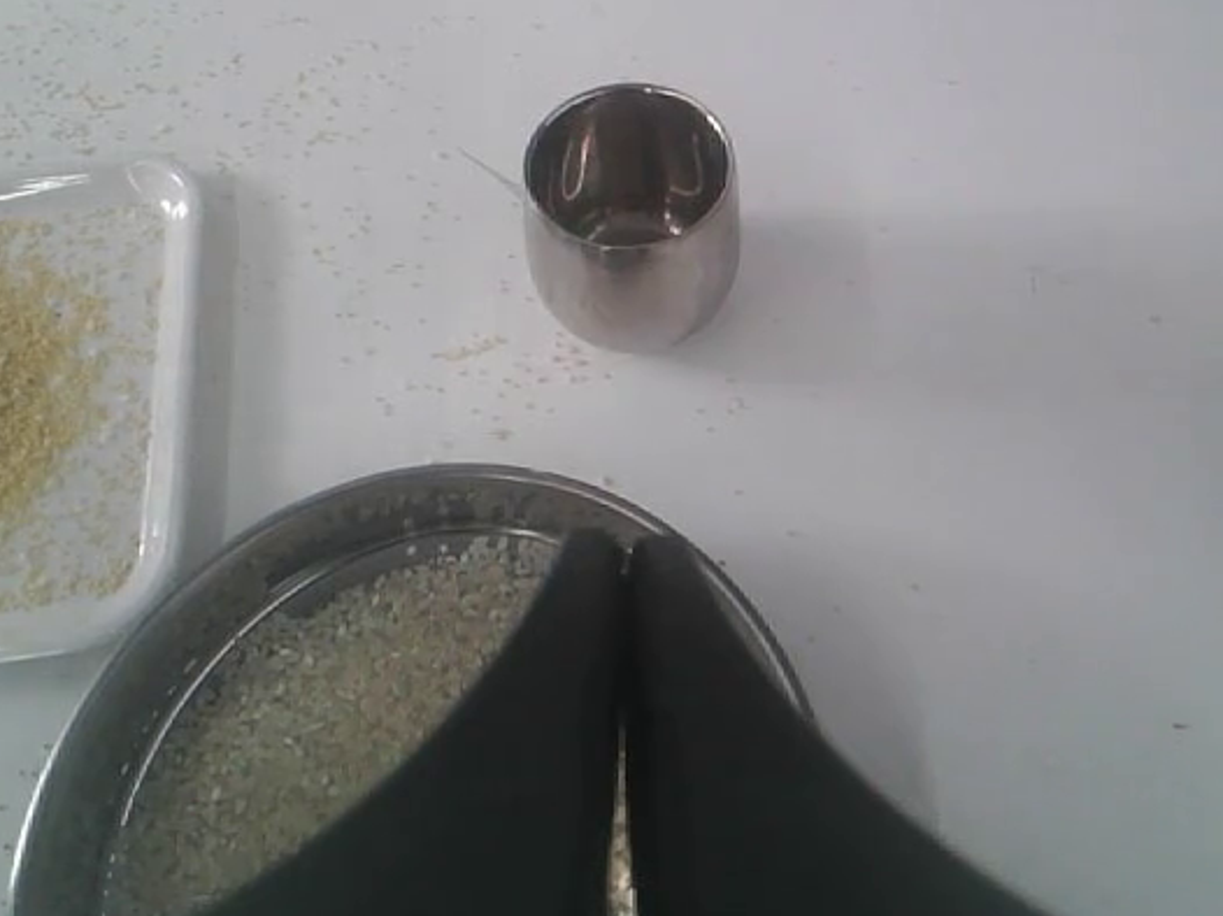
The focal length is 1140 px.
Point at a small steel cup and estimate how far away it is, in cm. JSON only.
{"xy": [628, 166], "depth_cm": 40.5}
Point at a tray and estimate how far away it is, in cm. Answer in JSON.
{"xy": [82, 561], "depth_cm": 38.7}
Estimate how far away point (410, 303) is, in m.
0.43
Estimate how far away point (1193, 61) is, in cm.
47.0
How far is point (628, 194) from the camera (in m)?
0.42
